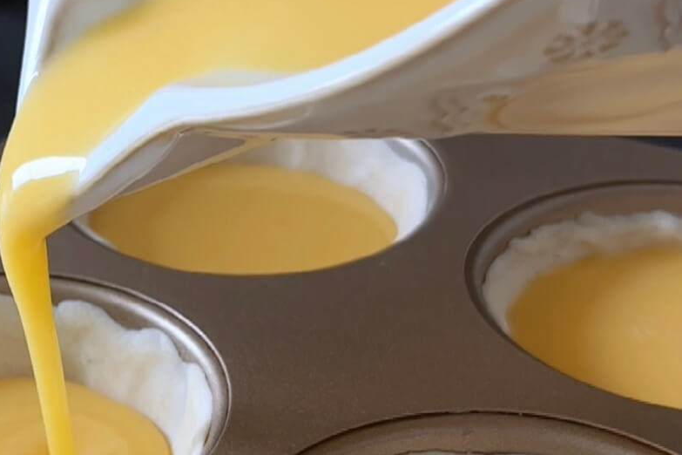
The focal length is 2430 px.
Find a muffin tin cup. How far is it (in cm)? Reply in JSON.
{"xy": [353, 170], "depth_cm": 42.5}
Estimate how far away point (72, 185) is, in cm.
32.0
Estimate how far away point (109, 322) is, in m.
0.377
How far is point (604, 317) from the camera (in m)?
0.393
